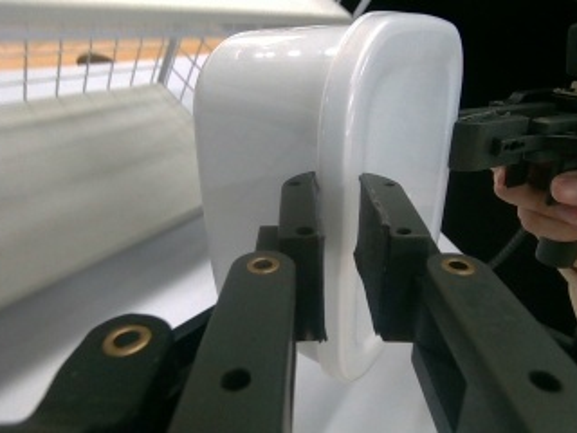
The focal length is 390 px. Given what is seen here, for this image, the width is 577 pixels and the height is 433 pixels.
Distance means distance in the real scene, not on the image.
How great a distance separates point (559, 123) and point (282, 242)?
17.3 centimetres

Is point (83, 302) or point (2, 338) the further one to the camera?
point (83, 302)

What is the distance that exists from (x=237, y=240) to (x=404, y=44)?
4.06 inches

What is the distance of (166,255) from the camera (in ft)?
1.071

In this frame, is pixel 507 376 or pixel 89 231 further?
pixel 89 231

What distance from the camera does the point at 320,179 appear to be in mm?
120

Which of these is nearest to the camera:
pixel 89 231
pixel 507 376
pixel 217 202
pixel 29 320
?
pixel 507 376

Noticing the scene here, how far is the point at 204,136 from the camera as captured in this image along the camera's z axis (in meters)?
0.165

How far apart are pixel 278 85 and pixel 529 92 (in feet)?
0.645

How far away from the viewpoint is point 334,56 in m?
0.118

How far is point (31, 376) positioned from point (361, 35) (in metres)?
0.258

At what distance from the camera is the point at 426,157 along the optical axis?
17.8 centimetres

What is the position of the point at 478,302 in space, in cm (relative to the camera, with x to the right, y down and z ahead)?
(3.2, 1.4, 6.3)

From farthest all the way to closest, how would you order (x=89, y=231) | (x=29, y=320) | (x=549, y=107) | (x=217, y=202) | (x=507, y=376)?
1. (x=89, y=231)
2. (x=29, y=320)
3. (x=549, y=107)
4. (x=217, y=202)
5. (x=507, y=376)

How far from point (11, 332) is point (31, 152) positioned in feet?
0.470

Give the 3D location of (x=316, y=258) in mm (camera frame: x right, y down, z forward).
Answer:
(6, 9, 82)

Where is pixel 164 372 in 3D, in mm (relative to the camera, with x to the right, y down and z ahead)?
(-18, 23, 59)

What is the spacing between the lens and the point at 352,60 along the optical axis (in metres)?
0.113

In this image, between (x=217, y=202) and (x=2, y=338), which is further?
(x=2, y=338)

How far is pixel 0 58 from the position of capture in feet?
1.155

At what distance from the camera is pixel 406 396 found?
35.3cm

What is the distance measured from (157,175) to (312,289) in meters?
0.304

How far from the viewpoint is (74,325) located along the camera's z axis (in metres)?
0.263
